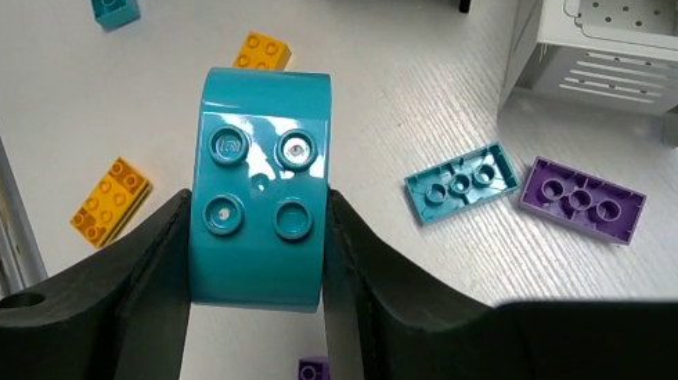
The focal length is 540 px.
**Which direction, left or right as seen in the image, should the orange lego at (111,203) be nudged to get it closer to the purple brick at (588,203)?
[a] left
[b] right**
[b] right

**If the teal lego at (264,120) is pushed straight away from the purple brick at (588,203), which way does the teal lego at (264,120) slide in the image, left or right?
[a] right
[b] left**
[b] left

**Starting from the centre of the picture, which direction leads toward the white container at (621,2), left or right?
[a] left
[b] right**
[b] right

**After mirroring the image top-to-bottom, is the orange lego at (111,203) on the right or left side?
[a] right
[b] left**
[b] left

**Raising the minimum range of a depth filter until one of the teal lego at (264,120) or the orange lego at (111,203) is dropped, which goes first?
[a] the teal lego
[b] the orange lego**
[a] the teal lego

